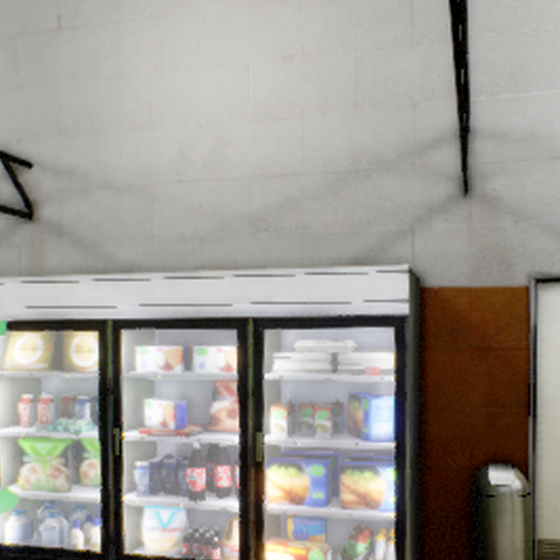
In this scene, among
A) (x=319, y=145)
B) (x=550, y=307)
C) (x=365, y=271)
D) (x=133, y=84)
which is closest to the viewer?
(x=365, y=271)

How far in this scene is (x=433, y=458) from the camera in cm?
484

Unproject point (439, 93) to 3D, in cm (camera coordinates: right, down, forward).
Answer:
(118, -133, 507)

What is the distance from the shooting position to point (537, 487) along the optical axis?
4691 mm

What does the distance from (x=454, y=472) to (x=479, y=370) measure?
784mm

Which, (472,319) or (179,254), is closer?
(472,319)

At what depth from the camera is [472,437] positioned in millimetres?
4777

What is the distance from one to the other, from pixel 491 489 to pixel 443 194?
2144 millimetres

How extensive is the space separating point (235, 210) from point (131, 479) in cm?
222

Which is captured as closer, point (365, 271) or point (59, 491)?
point (365, 271)

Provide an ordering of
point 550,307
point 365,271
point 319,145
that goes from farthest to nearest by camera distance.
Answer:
point 319,145 → point 550,307 → point 365,271

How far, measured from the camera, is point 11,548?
4.74m

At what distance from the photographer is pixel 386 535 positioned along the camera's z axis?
4433 mm

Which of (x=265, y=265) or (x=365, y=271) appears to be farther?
(x=265, y=265)

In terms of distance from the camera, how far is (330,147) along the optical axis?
17.3 ft

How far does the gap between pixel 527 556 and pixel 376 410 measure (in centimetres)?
147

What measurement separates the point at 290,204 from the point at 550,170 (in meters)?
1.91

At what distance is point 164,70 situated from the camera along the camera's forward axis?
572 centimetres

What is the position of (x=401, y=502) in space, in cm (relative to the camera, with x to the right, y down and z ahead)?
(76, 139, 399)

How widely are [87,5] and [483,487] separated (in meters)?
4.98

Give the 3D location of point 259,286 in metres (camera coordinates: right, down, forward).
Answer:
(-0.13, 0.06, 4.35)

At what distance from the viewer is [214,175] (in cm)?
552

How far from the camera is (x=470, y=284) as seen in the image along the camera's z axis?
4.88 metres
